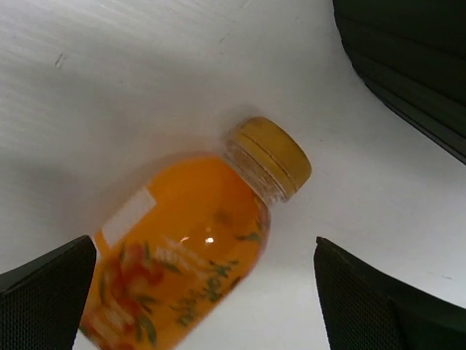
What distance lies between the stubby orange bottle at pixel x=185, y=258 and the tips of the gripper? Answer in metres.
Answer:
0.008 m
